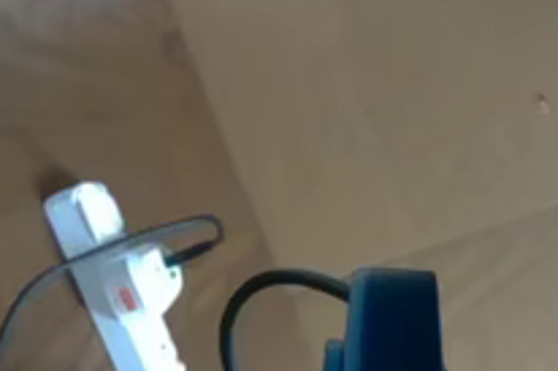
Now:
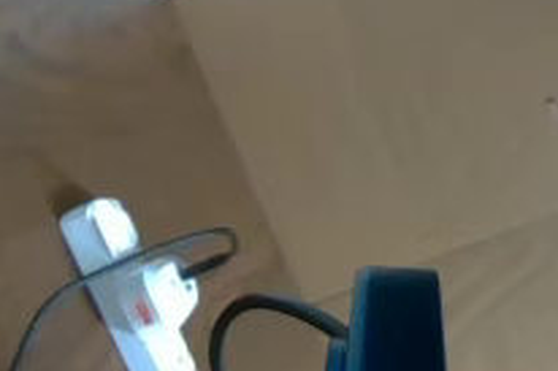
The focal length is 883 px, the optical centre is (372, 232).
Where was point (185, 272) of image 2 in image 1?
[169, 259]
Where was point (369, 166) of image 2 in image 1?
[358, 158]
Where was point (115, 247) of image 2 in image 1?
[99, 232]
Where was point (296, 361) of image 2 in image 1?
[279, 351]
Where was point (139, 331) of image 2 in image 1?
[121, 317]
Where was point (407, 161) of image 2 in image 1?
[396, 154]
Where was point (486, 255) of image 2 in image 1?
[470, 251]
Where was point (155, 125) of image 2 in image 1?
[144, 111]
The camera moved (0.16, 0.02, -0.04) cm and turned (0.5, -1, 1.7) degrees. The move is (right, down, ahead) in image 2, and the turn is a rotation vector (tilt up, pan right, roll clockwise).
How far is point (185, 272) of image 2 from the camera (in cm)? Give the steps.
In image 1: (169, 259)
Lens distortion: small
With the camera's turn undone = (169, 259) rotated by (-0.5, 1, -1.7) degrees = (186, 272)
Parallax in x = 186 - 185 = 1 px, too small to triangulate
Estimated depth ≈ 65.4 cm
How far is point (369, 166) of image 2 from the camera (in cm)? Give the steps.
In image 1: (358, 158)
Lens distortion: small
With the camera's turn undone = (358, 158) rotated by (-0.5, 1, -1.7) degrees = (371, 166)
Parallax in x = 371 - 369 = 2 px, too small to triangulate
Estimated depth ≈ 100.8 cm
